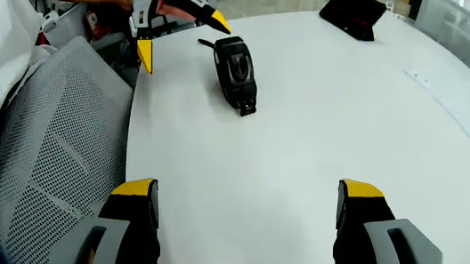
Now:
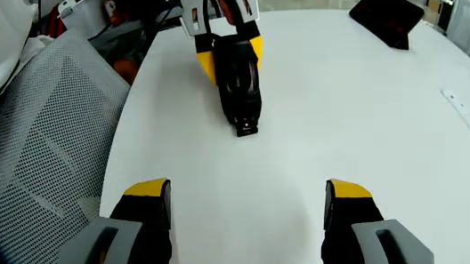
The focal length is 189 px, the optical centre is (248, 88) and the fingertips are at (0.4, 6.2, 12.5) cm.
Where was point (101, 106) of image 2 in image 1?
[109, 109]
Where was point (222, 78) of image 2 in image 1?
[227, 71]
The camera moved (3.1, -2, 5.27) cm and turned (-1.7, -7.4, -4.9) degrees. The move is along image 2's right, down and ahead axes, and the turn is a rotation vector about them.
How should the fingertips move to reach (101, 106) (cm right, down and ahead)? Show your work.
In image 1: (109, 109)
Lens distortion: too large to triangulate
Depth ≈ 23.3 cm
Right of the camera ≈ -23.2 cm
Down from the camera ≈ 2.8 cm
From the fingertips = (right, down, depth) - fingertips = (-23.2, 2.8, 23.3) - (0.4, 6.2, 12.5) = (-23.6, -3.4, 10.8) cm
Between the fingers? no
